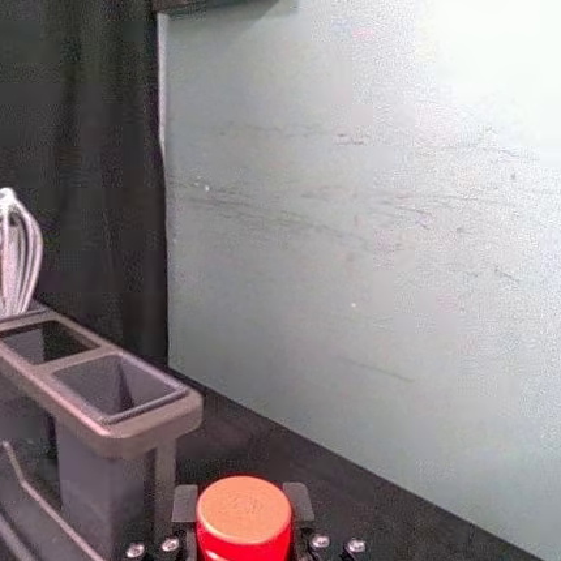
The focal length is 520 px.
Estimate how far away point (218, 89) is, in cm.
88.4
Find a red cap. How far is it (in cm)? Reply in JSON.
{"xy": [245, 512], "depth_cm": 13.1}
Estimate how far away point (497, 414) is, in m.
0.691
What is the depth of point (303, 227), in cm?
83.6
